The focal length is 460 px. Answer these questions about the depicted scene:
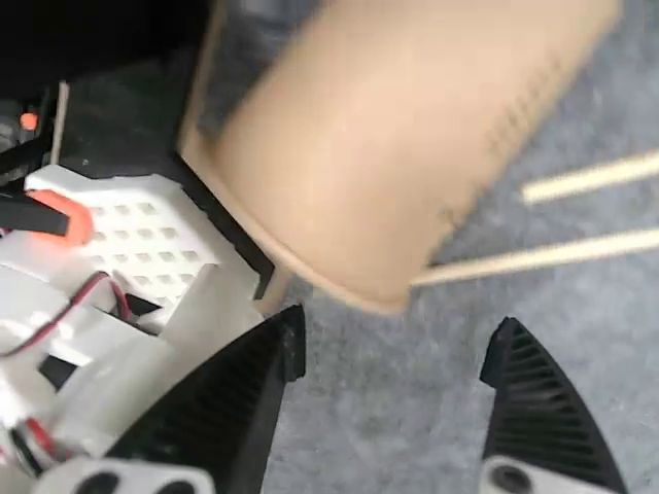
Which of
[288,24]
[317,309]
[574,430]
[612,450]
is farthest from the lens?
[612,450]

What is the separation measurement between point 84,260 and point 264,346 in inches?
3.69

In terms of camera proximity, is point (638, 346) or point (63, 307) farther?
point (638, 346)

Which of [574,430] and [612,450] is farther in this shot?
[612,450]

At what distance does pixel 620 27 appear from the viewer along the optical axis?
14.3 centimetres

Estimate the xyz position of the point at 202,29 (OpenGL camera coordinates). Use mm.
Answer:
(-43, 68, -144)

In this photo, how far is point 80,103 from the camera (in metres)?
0.15

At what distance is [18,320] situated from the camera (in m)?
0.15

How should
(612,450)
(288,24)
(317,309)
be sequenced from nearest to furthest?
1. (288,24)
2. (317,309)
3. (612,450)

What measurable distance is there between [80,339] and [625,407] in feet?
0.76

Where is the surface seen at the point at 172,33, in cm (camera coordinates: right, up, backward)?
(-5.2, 6.7, -14.5)

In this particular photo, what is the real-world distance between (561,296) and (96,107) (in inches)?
7.35

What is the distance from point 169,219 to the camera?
15.6cm

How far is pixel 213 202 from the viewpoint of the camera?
0.17 metres

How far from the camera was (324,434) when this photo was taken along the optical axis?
231 millimetres

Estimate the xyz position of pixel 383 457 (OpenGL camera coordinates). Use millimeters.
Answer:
(22, -107, -236)

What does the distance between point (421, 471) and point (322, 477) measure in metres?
0.05

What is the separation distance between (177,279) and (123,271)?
0.02 m

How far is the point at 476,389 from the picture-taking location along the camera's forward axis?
0.699 ft

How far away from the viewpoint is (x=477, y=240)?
0.586 ft

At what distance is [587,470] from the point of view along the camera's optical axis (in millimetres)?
78

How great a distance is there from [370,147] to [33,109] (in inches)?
4.84

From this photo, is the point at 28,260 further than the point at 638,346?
No
